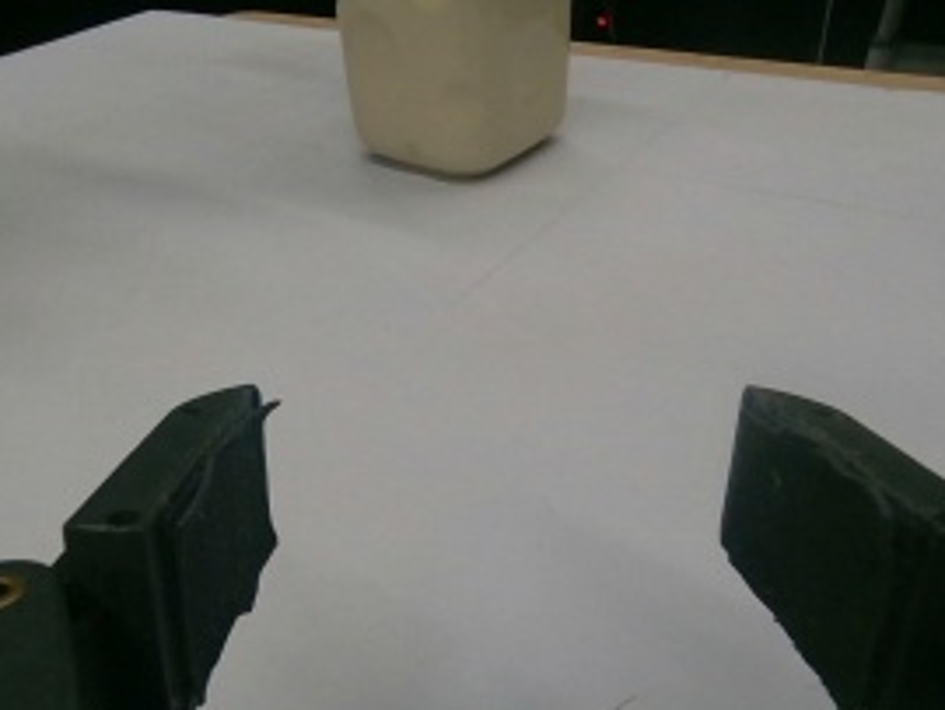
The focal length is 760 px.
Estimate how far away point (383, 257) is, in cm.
28.2
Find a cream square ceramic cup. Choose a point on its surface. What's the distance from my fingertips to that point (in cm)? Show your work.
Where the fingertips would meet: pixel (496, 463), depth ≈ 11.2 cm
Cream square ceramic cup: pixel (456, 61), depth ≈ 29.3 cm
Forward = object depth - fingertip depth = 29.3 - 11.2 = 18.1 cm
Right of the fingertips ≈ -0.1 cm
Down from the fingertips ≈ -14.5 cm
Distance = sqrt(forward^2 + right^2 + down^2) = sqrt(18.1^2 + (-0.1)^2 + (-14.5)^2) = 23.2 cm
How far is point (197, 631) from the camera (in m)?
0.08
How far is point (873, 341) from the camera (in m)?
0.22
